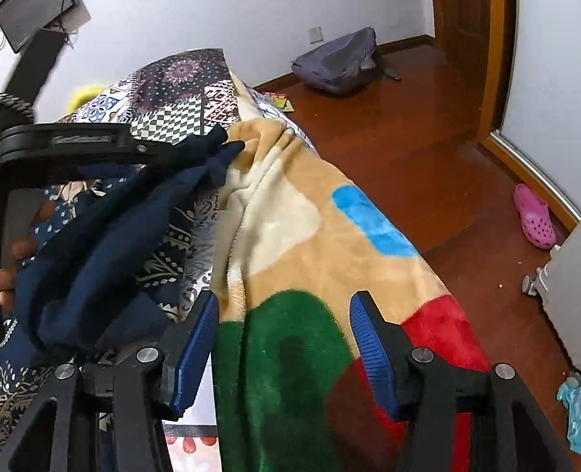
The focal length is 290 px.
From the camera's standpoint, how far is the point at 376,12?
1311mm

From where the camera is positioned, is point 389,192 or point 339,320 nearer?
point 339,320

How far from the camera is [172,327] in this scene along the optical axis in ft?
0.293

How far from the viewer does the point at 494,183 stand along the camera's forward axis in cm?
83.2

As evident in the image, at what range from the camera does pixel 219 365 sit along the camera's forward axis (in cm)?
15.7

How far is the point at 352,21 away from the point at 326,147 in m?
0.924

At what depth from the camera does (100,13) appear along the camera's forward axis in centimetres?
82.9

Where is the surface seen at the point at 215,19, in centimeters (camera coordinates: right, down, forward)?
(-35.7, -104.5, 110.0)

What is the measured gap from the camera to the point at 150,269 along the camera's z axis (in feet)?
0.592

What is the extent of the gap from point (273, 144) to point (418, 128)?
0.984 meters

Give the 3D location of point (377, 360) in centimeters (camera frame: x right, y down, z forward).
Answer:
(2.7, 3.9, 8.2)

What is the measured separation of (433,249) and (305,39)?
4.219 ft

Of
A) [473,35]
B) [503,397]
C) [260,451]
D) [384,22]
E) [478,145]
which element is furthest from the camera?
[384,22]

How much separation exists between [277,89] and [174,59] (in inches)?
37.84

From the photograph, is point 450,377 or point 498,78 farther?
point 498,78

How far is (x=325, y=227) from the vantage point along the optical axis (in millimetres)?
239

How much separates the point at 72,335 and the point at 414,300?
0.679ft

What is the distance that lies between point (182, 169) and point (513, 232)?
0.929 meters

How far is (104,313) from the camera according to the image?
139 mm

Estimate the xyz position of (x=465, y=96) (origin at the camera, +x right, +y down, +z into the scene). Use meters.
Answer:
(0.869, -0.674, 1.137)

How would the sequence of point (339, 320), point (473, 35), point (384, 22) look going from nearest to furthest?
point (339, 320), point (473, 35), point (384, 22)

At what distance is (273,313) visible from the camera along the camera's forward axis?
185mm

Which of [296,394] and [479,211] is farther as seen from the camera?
[479,211]
